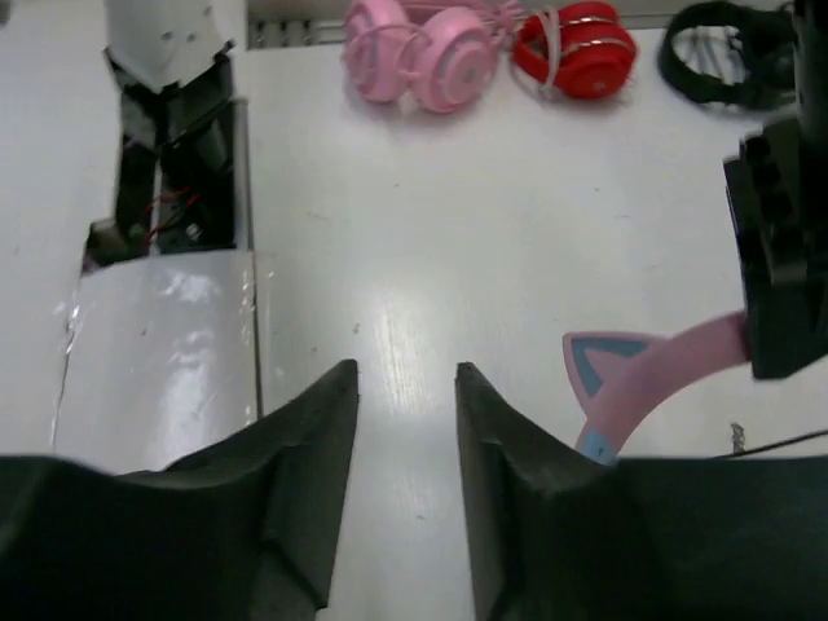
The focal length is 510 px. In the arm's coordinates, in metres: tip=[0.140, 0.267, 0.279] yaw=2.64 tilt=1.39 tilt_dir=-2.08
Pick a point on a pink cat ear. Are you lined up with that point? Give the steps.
Pink cat ear: pixel (598, 369)
Where the gripper would land, going straight down: (389, 508)
Offset right in the image ≈ 0.093 m
Offset up in the image ≈ 0.036 m
Image right, in the arm's axes = (cos(yaw), sin(yaw)) = (cos(2.64), sin(2.64)) = (-0.877, 0.481)
Image up, in the arm's axes = (-sin(yaw), cos(yaw)) = (-0.481, -0.877)
Move = offset right × image right + offset up × image up = 0.093 × (-0.877, 0.481) + 0.036 × (-0.481, -0.877) = (-0.099, 0.013) m
Target = tip + move = (0.140, 0.267) + (-0.099, 0.013) = (0.041, 0.280) m
Distance to move = √((-0.099)² + 0.013²) = 0.100 m
Lined up (within 0.02 m)? 0.100 ≥ 0.02, so no
